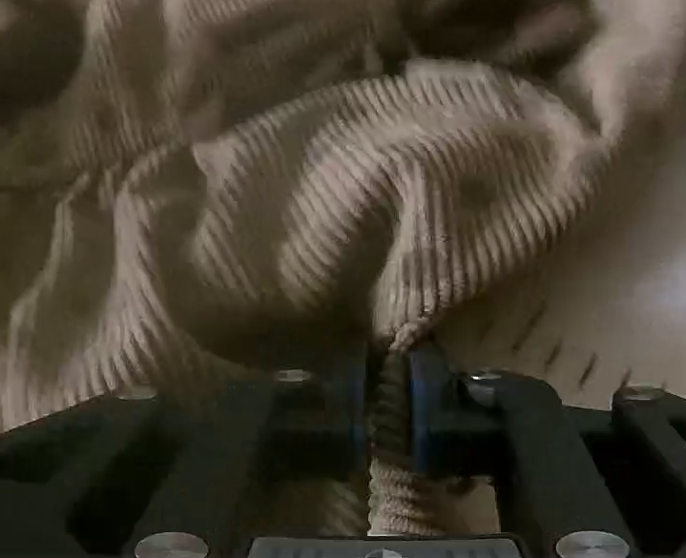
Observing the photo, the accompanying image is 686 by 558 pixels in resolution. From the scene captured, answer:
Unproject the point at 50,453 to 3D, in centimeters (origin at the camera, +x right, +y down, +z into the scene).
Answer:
(-3.6, 2.3, 8.3)

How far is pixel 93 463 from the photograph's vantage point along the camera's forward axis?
7.9cm

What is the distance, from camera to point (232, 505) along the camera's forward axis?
0.072 metres

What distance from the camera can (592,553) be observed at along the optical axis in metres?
0.063

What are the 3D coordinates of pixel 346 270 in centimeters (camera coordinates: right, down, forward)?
(0.1, -0.2, 15.3)

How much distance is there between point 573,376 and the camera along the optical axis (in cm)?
15.0

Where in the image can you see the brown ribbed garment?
[227, 113]

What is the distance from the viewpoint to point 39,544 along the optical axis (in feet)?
0.209

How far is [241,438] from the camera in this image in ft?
0.277

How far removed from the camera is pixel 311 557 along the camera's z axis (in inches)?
2.60

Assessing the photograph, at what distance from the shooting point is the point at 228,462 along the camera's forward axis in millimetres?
79
